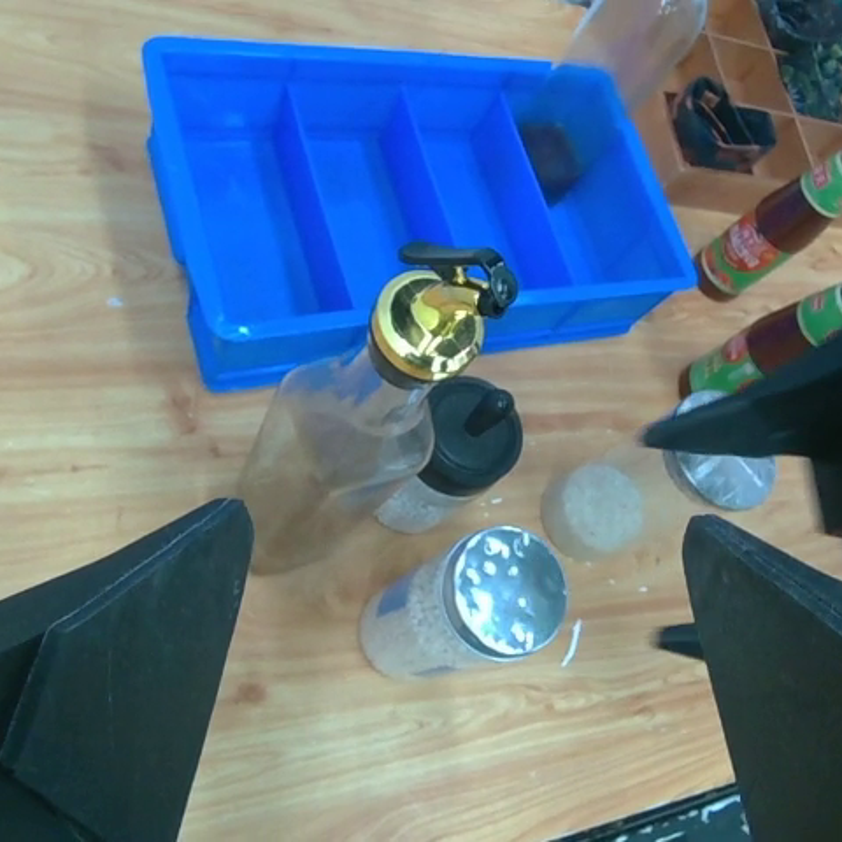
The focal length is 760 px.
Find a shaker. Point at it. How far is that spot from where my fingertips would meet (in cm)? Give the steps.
Where the fingertips would meet: at (462, 523), depth: about 14.9 cm
Shaker: at (470, 613), depth: about 32.3 cm
Ahead = object depth - fingertip depth = 32.3 - 14.9 = 17.4 cm
Right of the fingertips: about 0.3 cm
Down from the fingertips: about 6.0 cm
Straight-line distance = sqrt(ahead^2 + right^2 + down^2) = sqrt(17.4^2 + 0.3^2 + 6.0^2) = 18.4 cm
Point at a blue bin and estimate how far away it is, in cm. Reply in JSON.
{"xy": [335, 153], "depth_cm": 55.9}
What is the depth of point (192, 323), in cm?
45.1
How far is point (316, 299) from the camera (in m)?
0.512
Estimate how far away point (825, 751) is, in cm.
9.0
